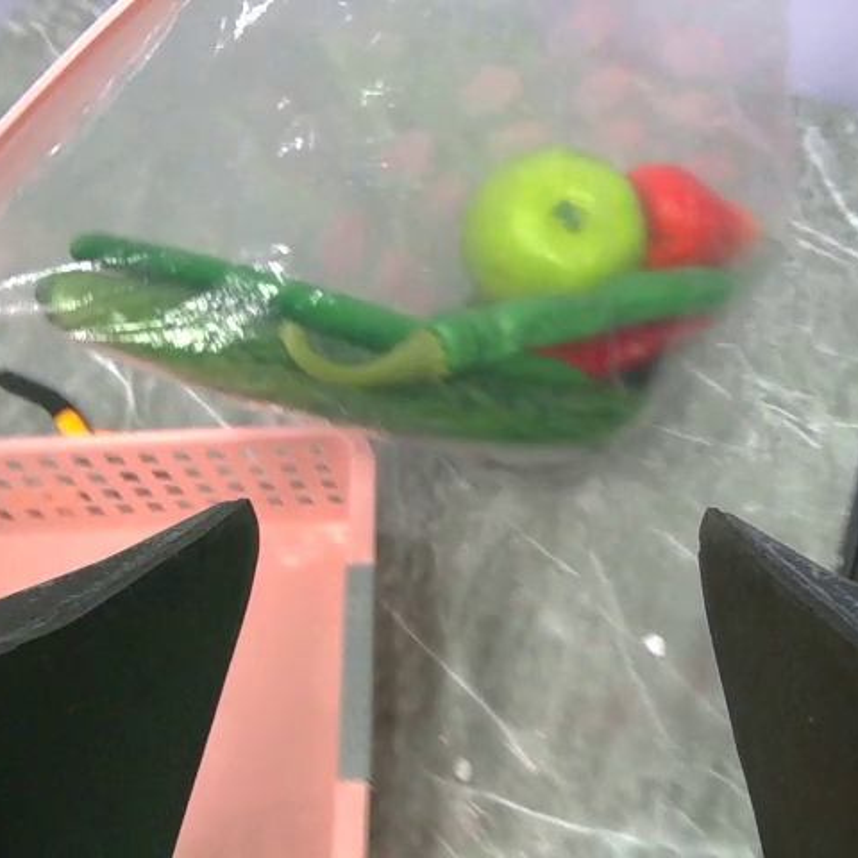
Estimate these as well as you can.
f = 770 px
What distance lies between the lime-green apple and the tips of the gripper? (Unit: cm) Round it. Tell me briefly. About 18 cm.
